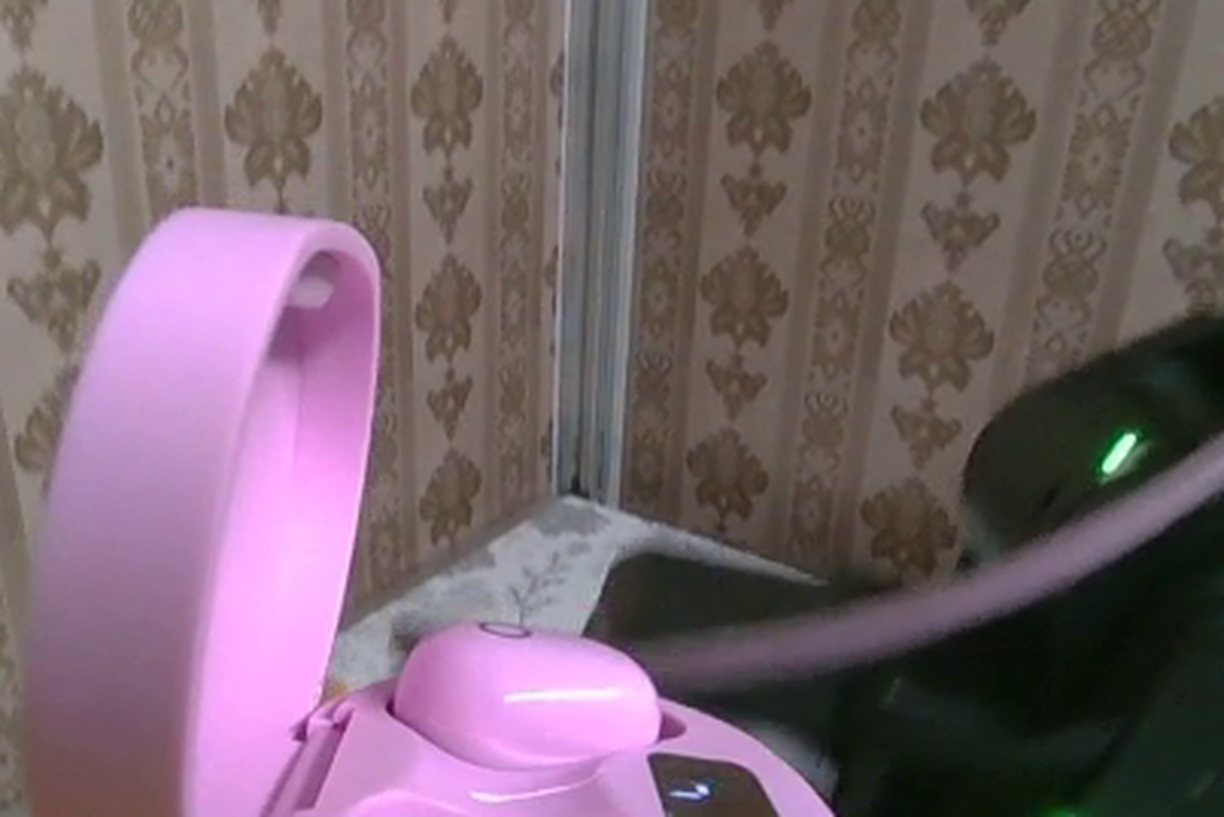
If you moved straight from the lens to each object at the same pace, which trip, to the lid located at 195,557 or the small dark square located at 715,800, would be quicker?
The lid
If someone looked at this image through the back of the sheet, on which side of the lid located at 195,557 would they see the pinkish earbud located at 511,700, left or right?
Left
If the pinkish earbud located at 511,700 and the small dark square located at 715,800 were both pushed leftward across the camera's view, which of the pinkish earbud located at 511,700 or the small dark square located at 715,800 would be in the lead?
The pinkish earbud
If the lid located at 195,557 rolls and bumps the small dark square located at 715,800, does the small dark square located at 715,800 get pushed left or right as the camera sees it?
Right
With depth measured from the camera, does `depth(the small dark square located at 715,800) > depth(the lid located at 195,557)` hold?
Yes
